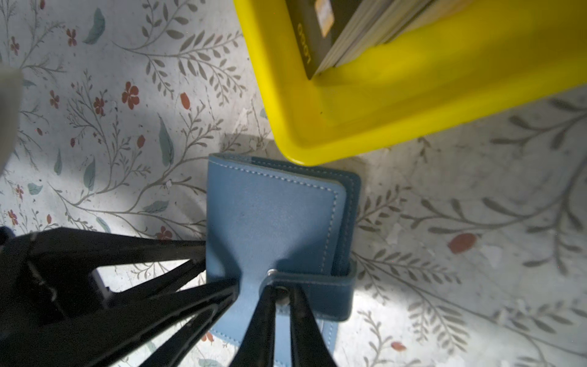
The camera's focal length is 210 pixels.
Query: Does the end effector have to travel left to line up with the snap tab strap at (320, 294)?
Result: No.
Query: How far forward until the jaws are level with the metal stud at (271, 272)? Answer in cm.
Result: ~0.8 cm.
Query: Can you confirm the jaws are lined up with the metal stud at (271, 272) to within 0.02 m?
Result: Yes.
